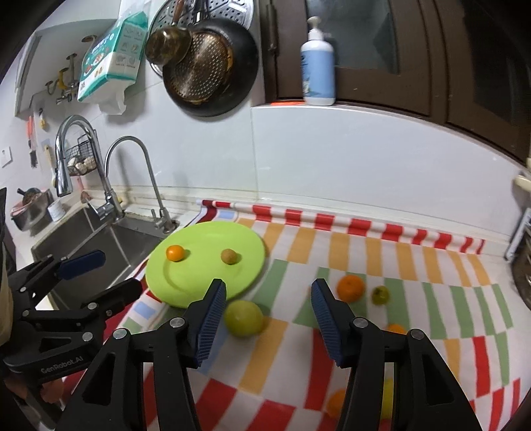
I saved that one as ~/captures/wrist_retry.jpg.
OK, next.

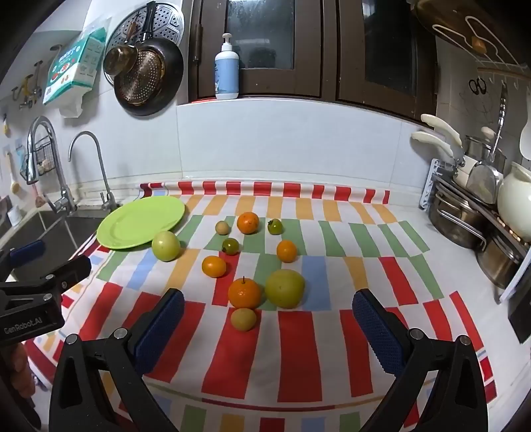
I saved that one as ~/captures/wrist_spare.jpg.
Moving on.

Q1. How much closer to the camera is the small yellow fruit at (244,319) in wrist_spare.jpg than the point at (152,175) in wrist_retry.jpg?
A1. 19.3 cm.

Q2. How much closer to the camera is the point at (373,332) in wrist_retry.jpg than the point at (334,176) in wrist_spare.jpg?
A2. 44.4 cm.

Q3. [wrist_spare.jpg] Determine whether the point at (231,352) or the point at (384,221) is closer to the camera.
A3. The point at (231,352).

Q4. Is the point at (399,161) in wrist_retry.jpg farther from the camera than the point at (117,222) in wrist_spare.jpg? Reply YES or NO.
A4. NO.

